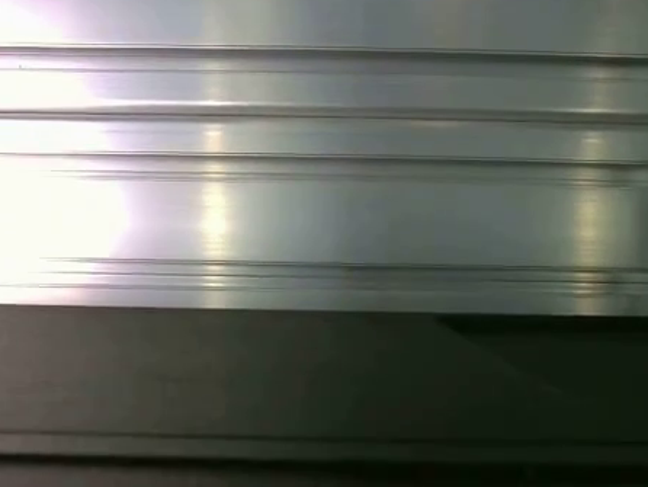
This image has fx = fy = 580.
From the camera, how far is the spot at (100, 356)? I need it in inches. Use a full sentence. The range from the camera to the spot at (100, 356) is 8.9 inches.
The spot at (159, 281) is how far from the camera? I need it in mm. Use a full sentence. The spot at (159, 281) appears at a camera distance of 244 millimeters.
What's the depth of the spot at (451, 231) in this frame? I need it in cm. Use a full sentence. The camera sees the spot at (451, 231) at a depth of 23.5 centimeters.
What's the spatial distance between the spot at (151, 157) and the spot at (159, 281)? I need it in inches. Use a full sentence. The distance from the spot at (151, 157) to the spot at (159, 281) is 2.0 inches.
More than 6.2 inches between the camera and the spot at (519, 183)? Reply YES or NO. YES
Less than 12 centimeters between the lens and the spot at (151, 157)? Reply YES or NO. NO
